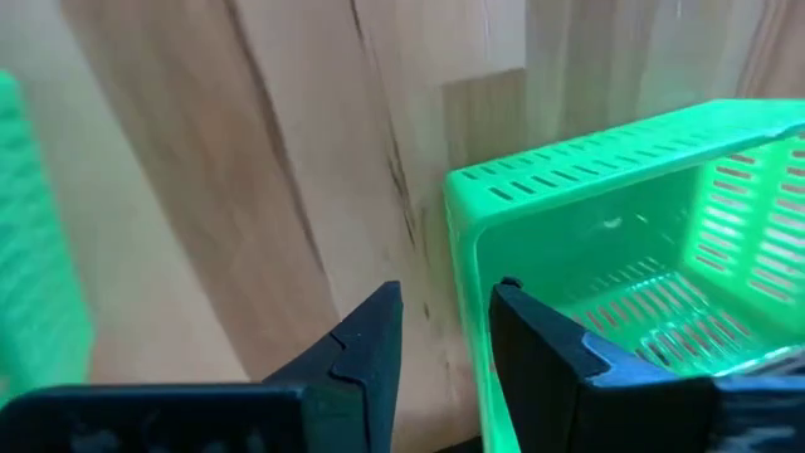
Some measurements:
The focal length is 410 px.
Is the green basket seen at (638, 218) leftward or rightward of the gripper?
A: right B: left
A

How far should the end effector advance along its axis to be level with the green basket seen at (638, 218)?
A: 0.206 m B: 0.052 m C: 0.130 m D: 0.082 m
D

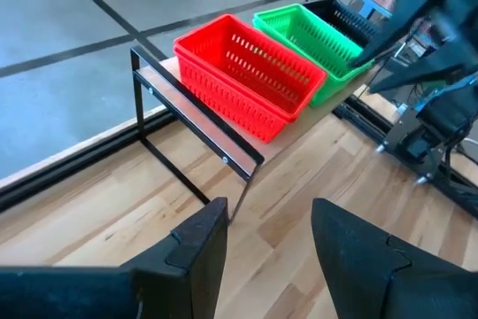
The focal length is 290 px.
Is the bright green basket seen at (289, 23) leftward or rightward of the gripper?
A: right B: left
A

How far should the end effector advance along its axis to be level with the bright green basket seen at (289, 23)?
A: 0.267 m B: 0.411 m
B

